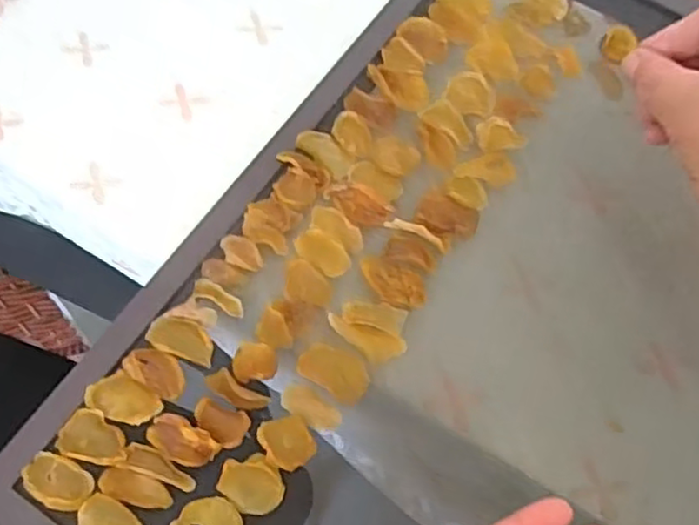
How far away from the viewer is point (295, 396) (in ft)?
1.171

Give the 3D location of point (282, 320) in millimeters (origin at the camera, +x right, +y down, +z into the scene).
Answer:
(-36, 35, 373)

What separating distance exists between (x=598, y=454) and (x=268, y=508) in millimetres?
174

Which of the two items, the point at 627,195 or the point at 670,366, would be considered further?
the point at 627,195

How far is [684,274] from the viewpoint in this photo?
411mm

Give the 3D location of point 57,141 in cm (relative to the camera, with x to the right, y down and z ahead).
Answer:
(-18.6, -7.1, 46.7)

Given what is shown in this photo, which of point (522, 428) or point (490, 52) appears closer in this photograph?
point (522, 428)

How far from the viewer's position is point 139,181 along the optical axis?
45.9 centimetres

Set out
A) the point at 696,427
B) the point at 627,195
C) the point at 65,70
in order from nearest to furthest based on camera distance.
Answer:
the point at 696,427
the point at 627,195
the point at 65,70

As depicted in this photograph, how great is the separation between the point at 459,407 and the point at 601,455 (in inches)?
3.06

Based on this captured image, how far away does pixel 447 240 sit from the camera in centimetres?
39.7

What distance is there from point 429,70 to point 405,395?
20.3cm

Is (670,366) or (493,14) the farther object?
(493,14)

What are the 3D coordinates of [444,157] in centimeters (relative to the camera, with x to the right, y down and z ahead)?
(5.6, -5.6, 42.0)

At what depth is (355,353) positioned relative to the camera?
368mm

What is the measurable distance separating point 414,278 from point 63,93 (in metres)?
0.272

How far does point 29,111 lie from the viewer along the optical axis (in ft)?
1.568

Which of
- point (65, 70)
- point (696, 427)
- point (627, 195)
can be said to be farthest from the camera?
point (65, 70)

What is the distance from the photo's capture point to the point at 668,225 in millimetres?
429

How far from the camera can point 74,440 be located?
1.125 feet

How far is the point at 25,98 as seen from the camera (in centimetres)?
48.3

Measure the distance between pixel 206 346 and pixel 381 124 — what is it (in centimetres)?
17.0

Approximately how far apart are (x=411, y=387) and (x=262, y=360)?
82mm
